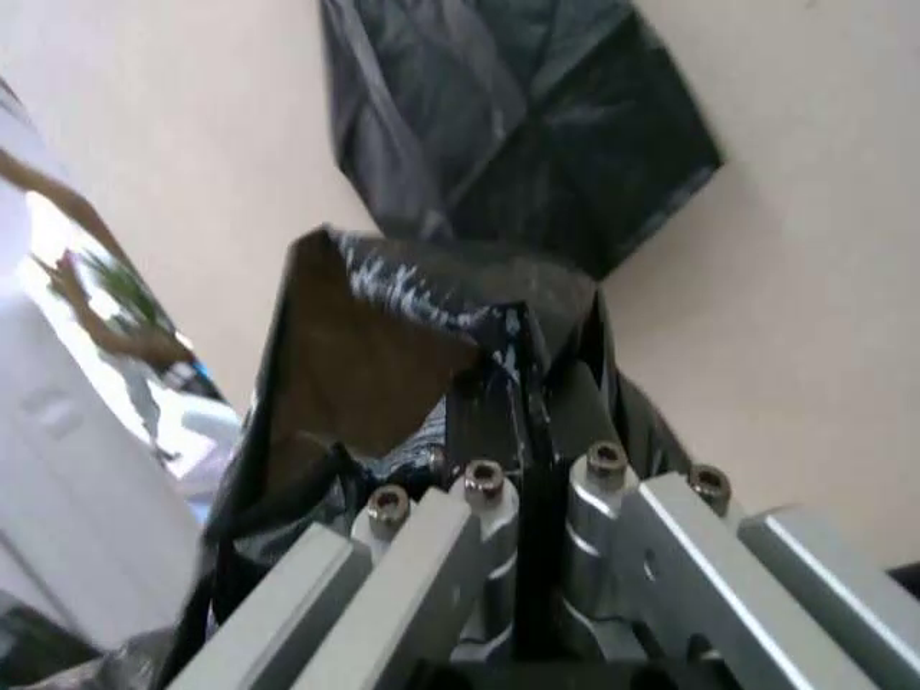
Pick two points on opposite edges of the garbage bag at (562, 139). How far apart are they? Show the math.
True span ≈ 35.3 cm
Edges: (332, 139), (710, 139)
Span in the image = 710 − 332 = 378 px
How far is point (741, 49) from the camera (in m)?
0.352
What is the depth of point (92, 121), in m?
0.639
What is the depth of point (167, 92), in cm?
57.5
